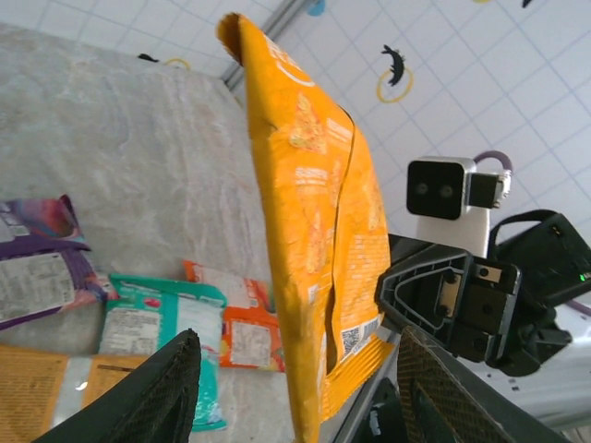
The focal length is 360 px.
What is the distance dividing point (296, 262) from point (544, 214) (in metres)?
0.287

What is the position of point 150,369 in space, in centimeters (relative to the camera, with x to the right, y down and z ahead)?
(-2.8, 2.9, 7.1)

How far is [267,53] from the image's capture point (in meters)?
0.095

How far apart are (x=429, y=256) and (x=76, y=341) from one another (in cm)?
31.6

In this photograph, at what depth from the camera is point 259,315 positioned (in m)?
0.476

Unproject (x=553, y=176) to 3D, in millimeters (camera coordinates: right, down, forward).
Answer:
(479, -86, 662)

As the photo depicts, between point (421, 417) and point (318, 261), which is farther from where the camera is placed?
point (318, 261)

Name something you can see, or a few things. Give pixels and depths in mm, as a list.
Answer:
- purple packet (37, 272): 301 mm

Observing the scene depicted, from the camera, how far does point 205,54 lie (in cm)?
80.8

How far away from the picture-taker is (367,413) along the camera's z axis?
552 mm

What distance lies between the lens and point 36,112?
1.437 feet

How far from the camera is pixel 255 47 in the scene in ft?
0.301

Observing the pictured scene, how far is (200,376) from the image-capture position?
35.8cm

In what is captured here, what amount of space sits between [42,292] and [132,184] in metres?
0.216

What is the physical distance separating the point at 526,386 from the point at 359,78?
0.639 m

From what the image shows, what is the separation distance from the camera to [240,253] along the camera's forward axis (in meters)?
0.565

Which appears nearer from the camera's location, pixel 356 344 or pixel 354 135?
pixel 354 135
